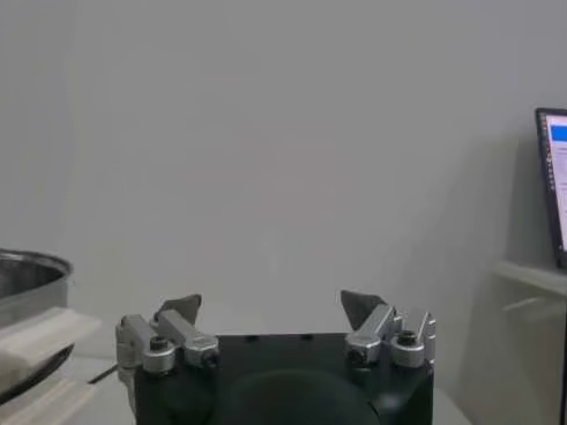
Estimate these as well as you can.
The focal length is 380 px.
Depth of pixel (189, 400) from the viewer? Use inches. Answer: 5.0 inches
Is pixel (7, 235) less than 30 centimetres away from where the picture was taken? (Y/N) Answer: N
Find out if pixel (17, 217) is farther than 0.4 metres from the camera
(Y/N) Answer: Y
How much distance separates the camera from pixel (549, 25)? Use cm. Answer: 63.3 centimetres
